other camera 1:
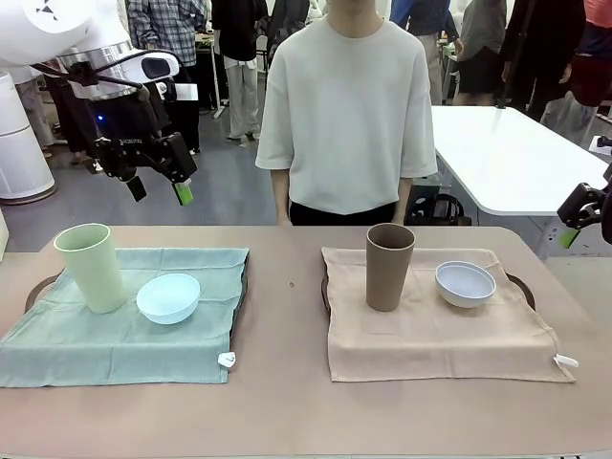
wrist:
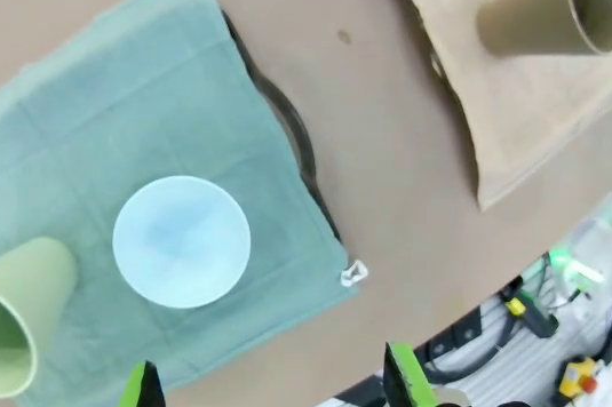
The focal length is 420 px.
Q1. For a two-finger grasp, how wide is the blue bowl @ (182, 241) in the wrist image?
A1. My estimate is 12 cm.

